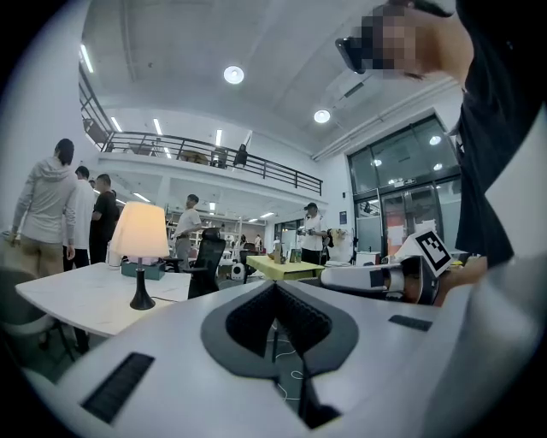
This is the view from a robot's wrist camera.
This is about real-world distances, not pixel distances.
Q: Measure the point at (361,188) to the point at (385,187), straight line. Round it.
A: roughly 0.9 m
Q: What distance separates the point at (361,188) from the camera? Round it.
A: I'd estimate 4.0 m.
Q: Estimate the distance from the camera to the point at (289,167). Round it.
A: It's 4.6 m away.
